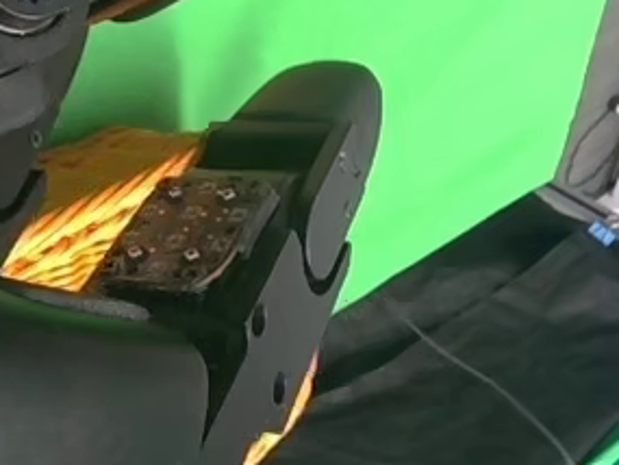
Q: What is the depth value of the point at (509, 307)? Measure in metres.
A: I'd say 1.050 metres.
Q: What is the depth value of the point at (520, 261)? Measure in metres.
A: 1.101 metres from the camera.
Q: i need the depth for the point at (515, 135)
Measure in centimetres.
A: The depth is 63.5 centimetres.
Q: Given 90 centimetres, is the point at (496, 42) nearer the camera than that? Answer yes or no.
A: yes
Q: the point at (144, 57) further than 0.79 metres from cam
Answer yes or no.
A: no
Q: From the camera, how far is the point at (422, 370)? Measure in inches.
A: Approximately 38.5 inches.
